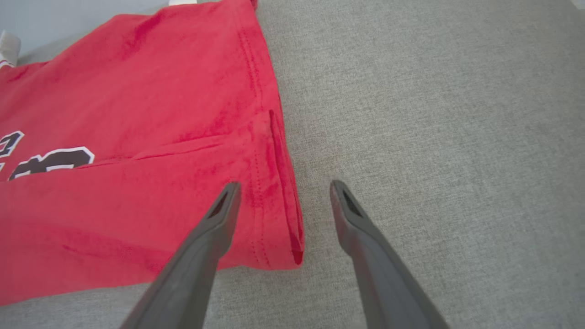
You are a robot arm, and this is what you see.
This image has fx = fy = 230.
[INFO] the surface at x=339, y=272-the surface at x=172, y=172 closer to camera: the surface at x=339, y=272
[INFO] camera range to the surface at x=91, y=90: 19.1cm
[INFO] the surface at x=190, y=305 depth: 6.0cm
